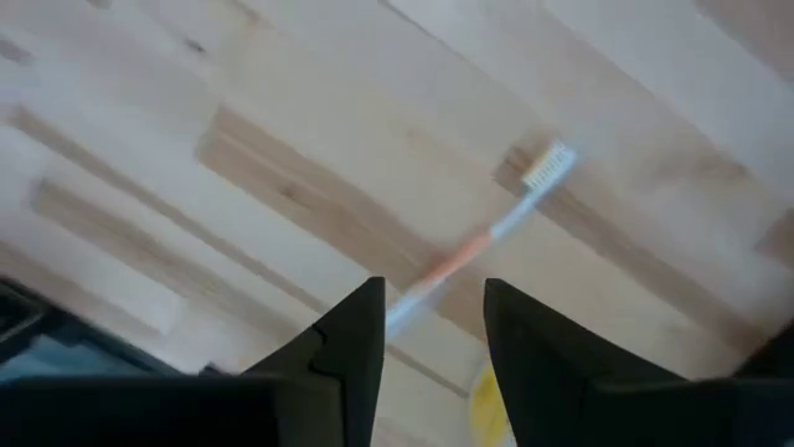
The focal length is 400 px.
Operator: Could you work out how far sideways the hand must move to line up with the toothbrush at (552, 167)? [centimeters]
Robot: 8 cm right, more or less.
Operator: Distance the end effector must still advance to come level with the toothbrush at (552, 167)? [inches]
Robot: Around 5 in forward.
